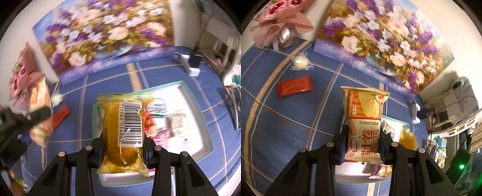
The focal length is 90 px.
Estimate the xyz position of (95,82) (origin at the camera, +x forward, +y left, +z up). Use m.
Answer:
(0.363, 0.108, 0.096)

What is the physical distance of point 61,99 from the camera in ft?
1.140

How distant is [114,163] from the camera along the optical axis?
7.9 centimetres

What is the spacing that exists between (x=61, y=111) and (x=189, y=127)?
0.446m

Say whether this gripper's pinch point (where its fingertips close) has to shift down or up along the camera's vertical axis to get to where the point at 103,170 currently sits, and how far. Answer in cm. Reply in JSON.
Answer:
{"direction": "down", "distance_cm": 3.0}

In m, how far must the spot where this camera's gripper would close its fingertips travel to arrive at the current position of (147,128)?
0.067

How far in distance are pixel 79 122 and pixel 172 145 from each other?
0.956 ft

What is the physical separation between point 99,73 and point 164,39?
32.7 centimetres

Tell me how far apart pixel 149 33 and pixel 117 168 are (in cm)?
41.6

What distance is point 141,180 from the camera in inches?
6.50

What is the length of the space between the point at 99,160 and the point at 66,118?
1.021 ft

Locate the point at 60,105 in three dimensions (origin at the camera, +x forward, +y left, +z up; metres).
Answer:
(0.357, 0.283, 0.005)

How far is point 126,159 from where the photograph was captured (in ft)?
0.257

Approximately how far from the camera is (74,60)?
335mm

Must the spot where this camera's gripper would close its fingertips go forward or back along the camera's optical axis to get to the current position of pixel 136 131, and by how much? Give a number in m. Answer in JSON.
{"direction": "back", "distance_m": 0.046}

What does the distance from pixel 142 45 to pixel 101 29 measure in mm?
178

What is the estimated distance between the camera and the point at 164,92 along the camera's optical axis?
0.267 m

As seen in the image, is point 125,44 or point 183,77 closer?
point 183,77

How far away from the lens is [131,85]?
1.030 ft

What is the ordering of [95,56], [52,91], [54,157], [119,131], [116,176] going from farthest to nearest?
[52,91] > [95,56] > [54,157] > [116,176] > [119,131]

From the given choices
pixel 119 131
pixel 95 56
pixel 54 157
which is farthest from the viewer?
pixel 95 56

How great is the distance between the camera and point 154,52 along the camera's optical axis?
1.111 ft

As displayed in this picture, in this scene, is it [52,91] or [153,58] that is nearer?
[153,58]

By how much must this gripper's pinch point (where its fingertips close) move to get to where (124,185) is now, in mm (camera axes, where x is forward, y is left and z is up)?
(20, -3, -139)

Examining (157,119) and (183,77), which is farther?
(183,77)

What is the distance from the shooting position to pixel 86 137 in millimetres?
258

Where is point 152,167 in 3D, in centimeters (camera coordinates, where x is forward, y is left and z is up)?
(6.2, -2.6, -5.1)
